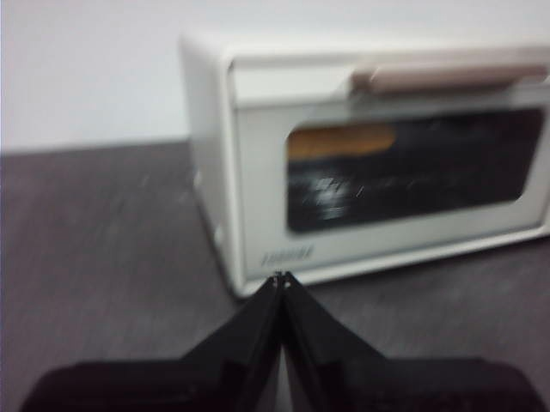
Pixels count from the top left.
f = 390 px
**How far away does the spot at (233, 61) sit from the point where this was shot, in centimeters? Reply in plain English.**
The spot at (233, 61) appears at a camera distance of 22 centimeters.

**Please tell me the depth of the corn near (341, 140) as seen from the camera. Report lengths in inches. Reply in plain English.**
Seen from the camera, the corn near (341, 140) lies at a depth of 10 inches.

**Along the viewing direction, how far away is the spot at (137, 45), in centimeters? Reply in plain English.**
The camera is separated from the spot at (137, 45) by 62 centimeters.

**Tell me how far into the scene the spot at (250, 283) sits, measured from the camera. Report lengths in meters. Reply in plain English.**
The camera sees the spot at (250, 283) at a depth of 0.30 meters.

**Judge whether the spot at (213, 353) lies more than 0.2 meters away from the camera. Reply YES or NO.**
NO

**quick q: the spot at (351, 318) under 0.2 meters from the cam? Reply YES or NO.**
NO

